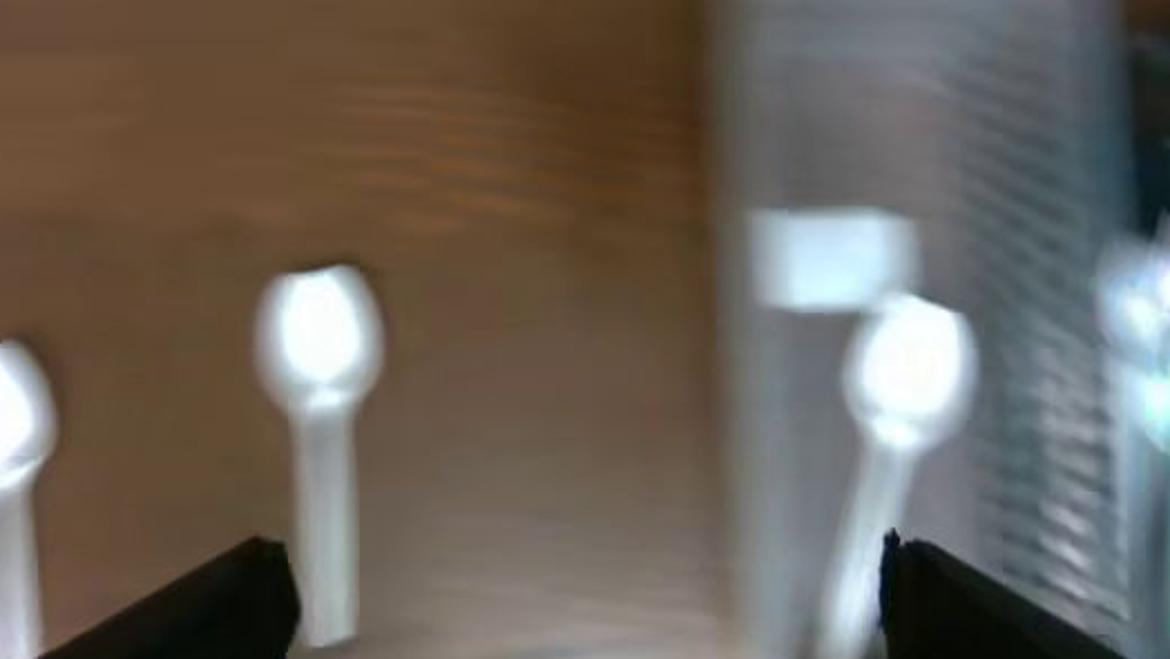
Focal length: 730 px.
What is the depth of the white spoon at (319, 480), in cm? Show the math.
Physical size ≈ 17.3 cm
Edge pixels: (319, 271), (319, 646)
Size in the image = 646 - 271 = 375 px
Distance = focal length · physical size / size in the image = 730 · 17.3 / 375 = 33.7 cm
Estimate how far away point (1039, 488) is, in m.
0.323
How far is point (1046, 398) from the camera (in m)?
0.330
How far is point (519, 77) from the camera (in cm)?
35.6
